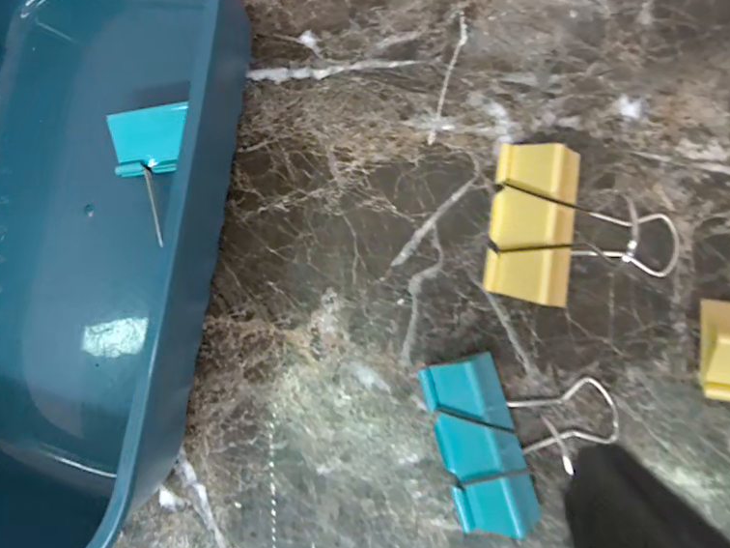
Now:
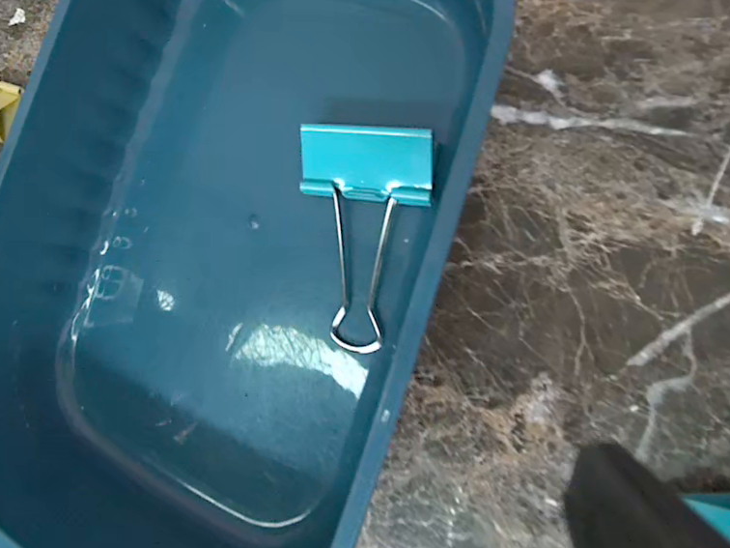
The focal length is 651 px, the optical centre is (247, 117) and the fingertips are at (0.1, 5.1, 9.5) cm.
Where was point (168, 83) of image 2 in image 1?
[5, 104]
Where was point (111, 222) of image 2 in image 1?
out of view
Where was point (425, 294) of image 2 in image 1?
[185, 235]
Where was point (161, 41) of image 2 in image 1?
out of view
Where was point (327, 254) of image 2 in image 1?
[146, 225]
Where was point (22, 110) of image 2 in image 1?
out of view
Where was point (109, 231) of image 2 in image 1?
out of view
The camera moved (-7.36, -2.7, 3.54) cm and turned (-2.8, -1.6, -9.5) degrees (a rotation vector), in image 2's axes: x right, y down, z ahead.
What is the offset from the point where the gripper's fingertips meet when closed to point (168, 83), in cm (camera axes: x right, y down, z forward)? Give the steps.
Match in image 1: (5, 104)
Lens distortion: small
With the camera's turn undone = (5, 104) rotated by (2.8, 1.6, 9.5) degrees = (33, 34)
Disparity in x = 33 - 168 = -135 px
Pixels from centre = 33 - 247 = -214 px
Depth = (focal length · move right - pixels from centre · move ahead) / disparity = (651 · (-7.36) - (-214) · 3.54) / (-135) = (-4791.36 - (-757.56)) / (-135) = -4033.8 / (-135) = 29.9 cm
Right of the camera ≈ -3.6 cm
Down from the camera ≈ -1.4 cm
Offset = (right, down, depth) - fingertips = (-3.6, -1.4, 29.9) - (0.1, 5.1, 9.5) = (-3.7, -6.5, 20.4) cm
Between the fingers? no
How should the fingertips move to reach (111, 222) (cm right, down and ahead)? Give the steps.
Match in image 1: out of view, so can't triangulate
Depth by eye ≈ 29.5 cm
Right of the camera ≈ -6.2 cm
Down from the camera ≈ 4.4 cm
Offset = (right, down, depth) - fingertips = (-6.2, 4.4, 29.5) - (0.1, 5.1, 9.5) = (-6.3, -0.7, 20.0) cm
Between the fingers? no
